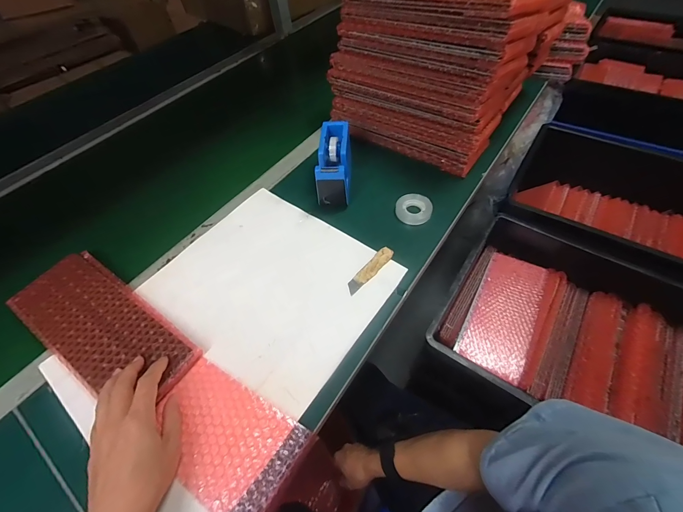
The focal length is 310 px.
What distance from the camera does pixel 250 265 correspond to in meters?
0.45

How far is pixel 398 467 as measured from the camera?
0.47 metres

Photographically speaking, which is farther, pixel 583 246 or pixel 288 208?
pixel 583 246

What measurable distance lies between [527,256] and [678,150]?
99.8 cm

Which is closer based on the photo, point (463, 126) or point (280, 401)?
point (280, 401)

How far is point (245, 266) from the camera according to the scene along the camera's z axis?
445 mm

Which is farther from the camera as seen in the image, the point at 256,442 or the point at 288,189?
the point at 288,189

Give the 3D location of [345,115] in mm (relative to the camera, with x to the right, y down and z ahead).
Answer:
(8, -276, 602)

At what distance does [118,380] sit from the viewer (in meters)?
0.33

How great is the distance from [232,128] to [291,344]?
761 millimetres

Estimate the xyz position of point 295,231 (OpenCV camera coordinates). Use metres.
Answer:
(-0.073, -0.038, 0.485)

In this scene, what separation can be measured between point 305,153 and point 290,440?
1.584 ft

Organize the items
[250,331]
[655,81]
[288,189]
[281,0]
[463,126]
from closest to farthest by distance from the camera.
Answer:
[250,331] < [463,126] < [288,189] < [281,0] < [655,81]

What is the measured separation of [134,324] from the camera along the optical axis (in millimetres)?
389

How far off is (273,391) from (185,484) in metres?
0.11

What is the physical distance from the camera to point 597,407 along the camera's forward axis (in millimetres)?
613

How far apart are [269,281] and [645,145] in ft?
5.46

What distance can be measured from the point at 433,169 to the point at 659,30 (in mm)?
2111

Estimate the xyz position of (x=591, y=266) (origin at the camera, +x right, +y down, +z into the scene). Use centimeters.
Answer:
(59.7, 2.6, 73.3)

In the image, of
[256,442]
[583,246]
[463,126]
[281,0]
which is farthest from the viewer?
[281,0]

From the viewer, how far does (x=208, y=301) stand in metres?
0.41

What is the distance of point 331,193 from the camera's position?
0.48m

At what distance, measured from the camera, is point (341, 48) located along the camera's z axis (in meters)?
0.55
